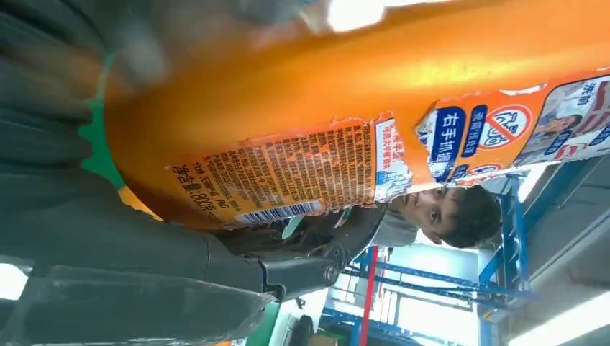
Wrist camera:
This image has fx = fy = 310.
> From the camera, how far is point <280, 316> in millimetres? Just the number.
800
